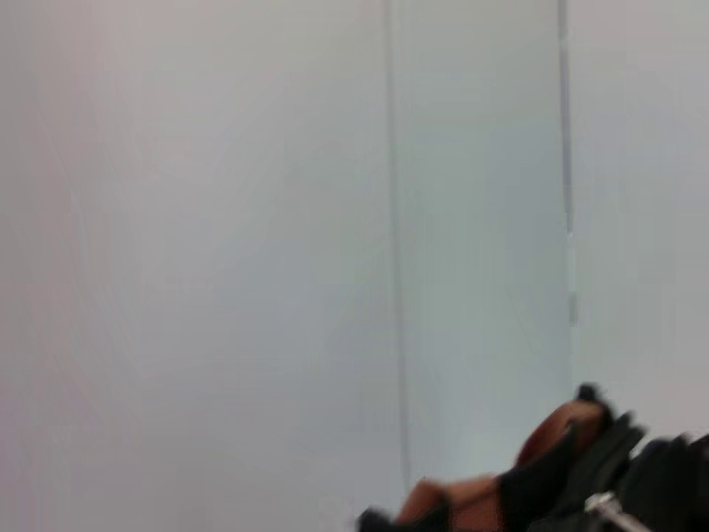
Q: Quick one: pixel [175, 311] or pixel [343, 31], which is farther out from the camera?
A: Pixel [343, 31]
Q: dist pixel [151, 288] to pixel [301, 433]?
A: About 201mm
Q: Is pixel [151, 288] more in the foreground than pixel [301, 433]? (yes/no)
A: Yes
